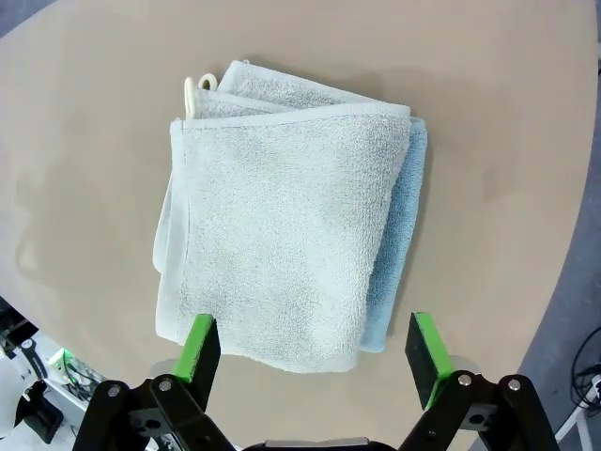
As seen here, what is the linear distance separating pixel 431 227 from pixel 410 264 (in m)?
0.033

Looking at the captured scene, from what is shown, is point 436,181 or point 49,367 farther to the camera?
point 49,367

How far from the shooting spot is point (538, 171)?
0.636ft

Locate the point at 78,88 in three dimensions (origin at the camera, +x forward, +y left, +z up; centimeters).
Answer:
(30.6, 25.5, 16.1)

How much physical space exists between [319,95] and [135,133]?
0.613 ft

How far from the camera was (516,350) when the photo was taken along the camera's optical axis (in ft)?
0.777

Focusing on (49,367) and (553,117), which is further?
(49,367)

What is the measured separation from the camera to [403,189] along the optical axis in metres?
0.210

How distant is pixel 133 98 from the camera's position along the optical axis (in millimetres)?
284

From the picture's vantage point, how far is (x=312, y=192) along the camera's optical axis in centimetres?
22.2

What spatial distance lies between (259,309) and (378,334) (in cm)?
9.4

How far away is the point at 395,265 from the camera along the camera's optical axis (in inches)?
8.88

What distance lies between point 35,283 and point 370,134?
638 millimetres

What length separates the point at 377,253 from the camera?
0.738ft

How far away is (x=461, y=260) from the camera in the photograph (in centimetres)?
23.3

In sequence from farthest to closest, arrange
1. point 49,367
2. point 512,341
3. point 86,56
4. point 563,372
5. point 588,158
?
point 563,372 → point 49,367 → point 86,56 → point 512,341 → point 588,158

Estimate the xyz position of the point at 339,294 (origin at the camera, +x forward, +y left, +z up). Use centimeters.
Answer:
(23.1, -2.6, -4.5)

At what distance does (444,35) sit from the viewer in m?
0.187

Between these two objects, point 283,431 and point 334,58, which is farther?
point 283,431

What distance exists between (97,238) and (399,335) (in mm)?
356

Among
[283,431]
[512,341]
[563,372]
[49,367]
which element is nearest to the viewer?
[512,341]

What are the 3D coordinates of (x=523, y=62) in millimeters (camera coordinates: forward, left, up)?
(174, -148, 112)

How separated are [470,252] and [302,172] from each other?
134mm
